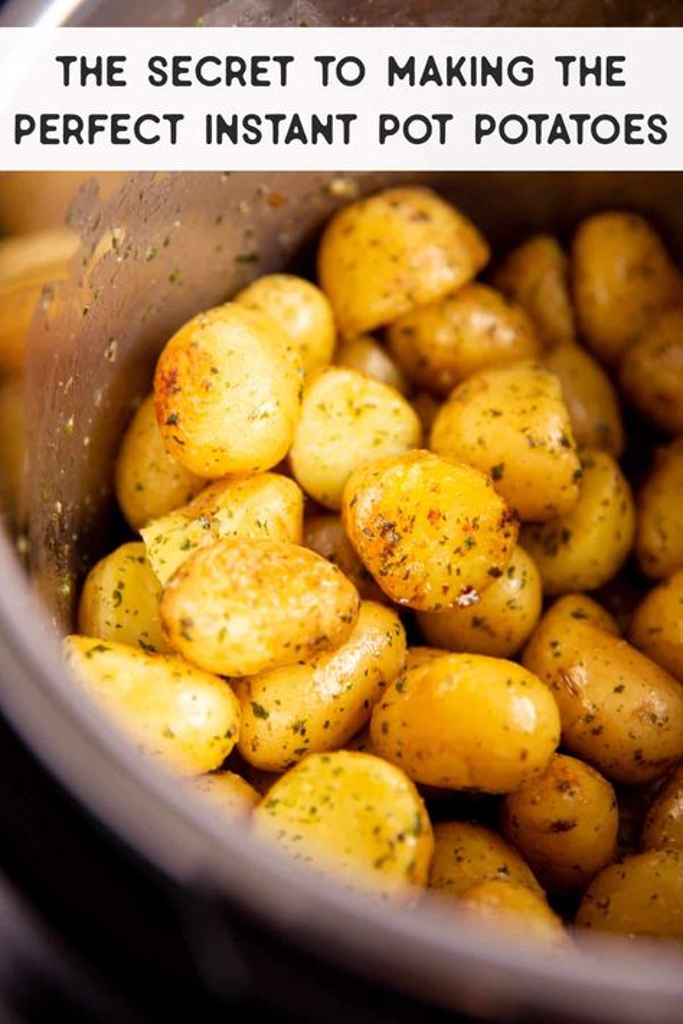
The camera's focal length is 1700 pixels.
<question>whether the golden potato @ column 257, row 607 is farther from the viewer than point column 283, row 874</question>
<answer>Yes</answer>
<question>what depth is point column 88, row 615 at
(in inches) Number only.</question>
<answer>16.7</answer>
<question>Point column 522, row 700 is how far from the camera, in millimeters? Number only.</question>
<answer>375</answer>
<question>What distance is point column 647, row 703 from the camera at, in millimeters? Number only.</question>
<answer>412</answer>
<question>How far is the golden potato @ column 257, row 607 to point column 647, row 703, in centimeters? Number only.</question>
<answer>10.3</answer>
